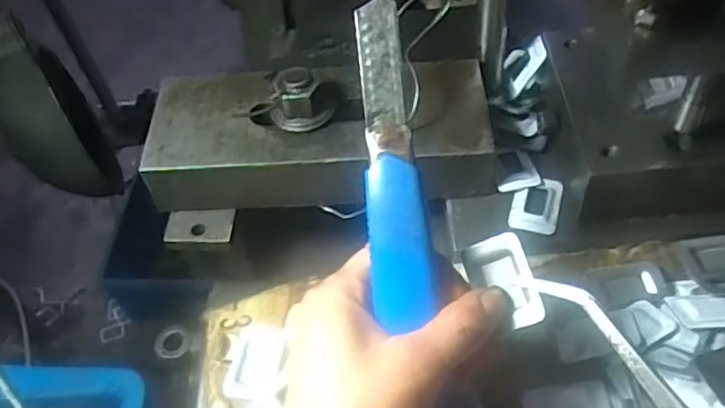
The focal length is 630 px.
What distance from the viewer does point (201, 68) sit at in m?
1.559

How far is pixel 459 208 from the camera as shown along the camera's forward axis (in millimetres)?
374

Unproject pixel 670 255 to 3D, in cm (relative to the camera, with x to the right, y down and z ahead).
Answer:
(17.0, 2.9, 34.8)

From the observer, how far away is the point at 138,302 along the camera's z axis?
1202 mm

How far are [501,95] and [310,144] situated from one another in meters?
0.139

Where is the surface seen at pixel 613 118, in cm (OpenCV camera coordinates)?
(14.1, -4.8, 35.5)

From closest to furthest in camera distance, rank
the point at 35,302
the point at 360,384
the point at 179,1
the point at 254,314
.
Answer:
the point at 360,384 < the point at 254,314 < the point at 35,302 < the point at 179,1

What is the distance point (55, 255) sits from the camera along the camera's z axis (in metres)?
1.462

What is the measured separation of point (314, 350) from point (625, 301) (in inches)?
7.18

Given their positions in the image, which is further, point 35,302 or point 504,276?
point 35,302

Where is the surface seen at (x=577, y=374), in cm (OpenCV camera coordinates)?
(10.9, 8.6, 32.0)

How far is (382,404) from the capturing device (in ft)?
0.748

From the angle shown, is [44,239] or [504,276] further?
[44,239]

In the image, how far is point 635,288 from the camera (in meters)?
0.343

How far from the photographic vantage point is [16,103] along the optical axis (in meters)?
0.484

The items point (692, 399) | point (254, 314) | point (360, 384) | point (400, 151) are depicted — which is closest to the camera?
point (360, 384)

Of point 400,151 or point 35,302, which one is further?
point 35,302

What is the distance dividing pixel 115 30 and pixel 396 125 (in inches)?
69.88

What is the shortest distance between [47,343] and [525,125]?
123.7 cm

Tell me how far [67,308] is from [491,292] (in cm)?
129.8

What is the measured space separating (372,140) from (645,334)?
17.2cm

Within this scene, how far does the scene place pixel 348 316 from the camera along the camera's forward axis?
0.832 feet

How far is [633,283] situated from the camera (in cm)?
34.4
